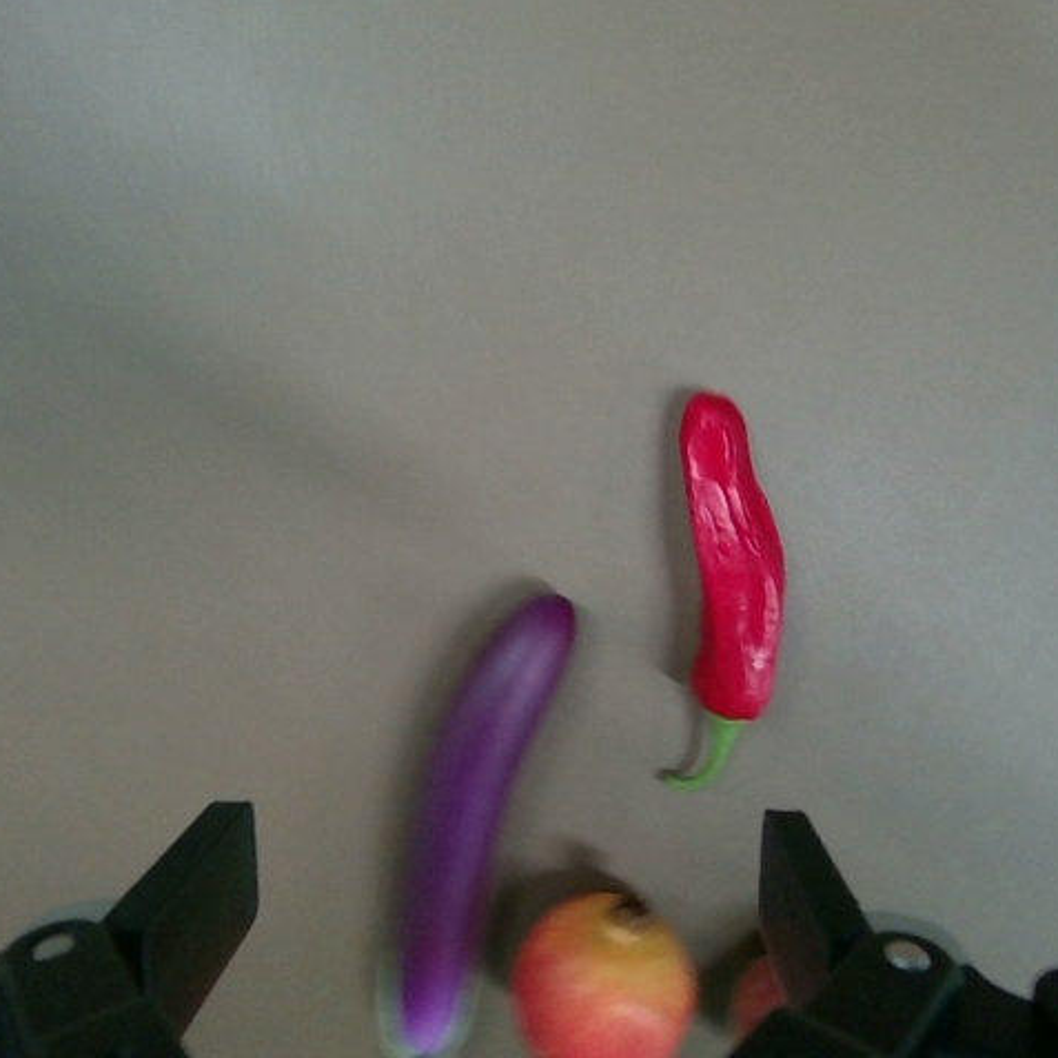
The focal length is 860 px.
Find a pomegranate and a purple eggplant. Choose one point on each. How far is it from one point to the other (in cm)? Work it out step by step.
Pomegranate: pixel (604, 974), depth ≈ 35.7 cm
Purple eggplant: pixel (500, 704), depth ≈ 34.6 cm
Offset across the image ≈ 12.3 cm
Depth offset = 35.7 − 34.6 = 1.1 cm
Total distance = √(offset across the image² + depth offset²) = √(12.3² + 1.1²) = 12.3 cm
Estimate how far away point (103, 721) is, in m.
0.380
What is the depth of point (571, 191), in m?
0.349
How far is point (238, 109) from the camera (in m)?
0.339
